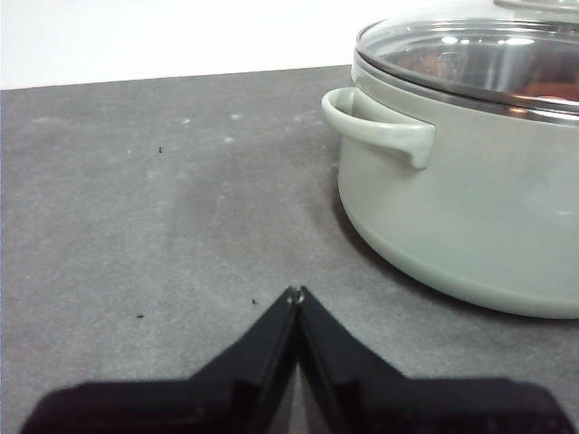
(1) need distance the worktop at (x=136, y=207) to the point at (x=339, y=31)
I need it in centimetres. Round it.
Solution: 51 centimetres
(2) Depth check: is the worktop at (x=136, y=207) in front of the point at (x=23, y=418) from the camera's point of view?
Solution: no
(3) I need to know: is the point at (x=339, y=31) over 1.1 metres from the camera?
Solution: no
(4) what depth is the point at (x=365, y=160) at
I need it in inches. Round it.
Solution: 10 inches
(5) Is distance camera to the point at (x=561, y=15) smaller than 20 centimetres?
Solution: no
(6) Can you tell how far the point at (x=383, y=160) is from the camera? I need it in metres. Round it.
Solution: 0.24 metres
